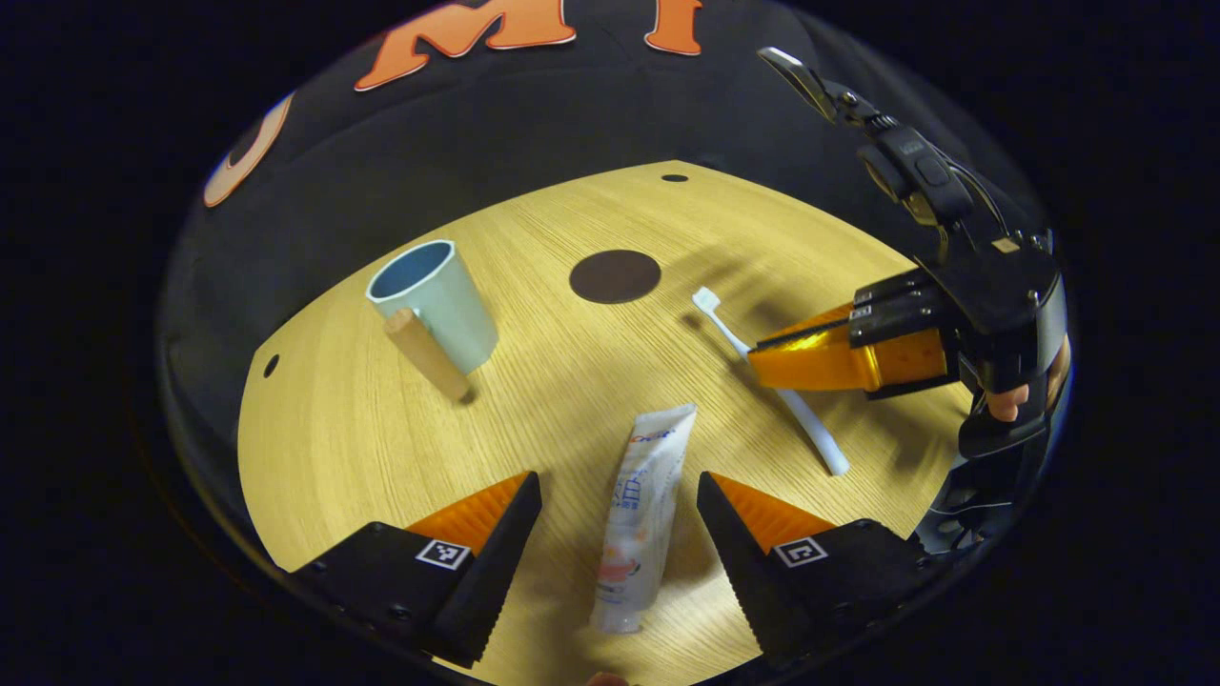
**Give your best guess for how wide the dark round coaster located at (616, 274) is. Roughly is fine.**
8 cm

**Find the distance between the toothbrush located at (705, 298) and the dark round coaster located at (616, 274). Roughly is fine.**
10 cm

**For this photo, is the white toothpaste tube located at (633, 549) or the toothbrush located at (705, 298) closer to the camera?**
the white toothpaste tube

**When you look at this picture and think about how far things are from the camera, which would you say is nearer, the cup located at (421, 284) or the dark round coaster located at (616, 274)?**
the cup

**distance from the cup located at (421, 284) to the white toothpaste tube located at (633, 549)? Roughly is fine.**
21 cm

